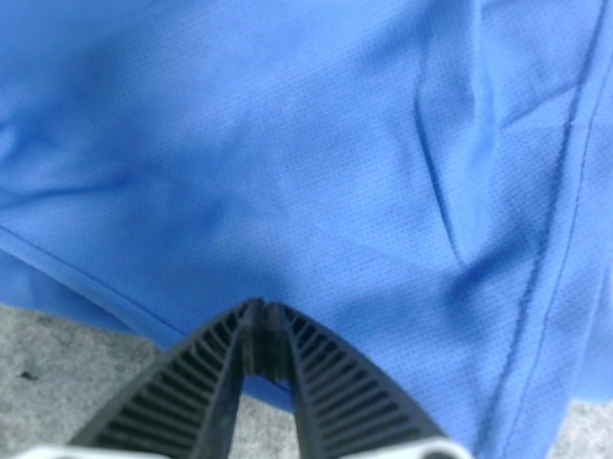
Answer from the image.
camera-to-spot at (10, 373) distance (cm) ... 15.8
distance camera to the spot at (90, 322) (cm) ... 15.6
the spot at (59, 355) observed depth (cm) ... 15.7
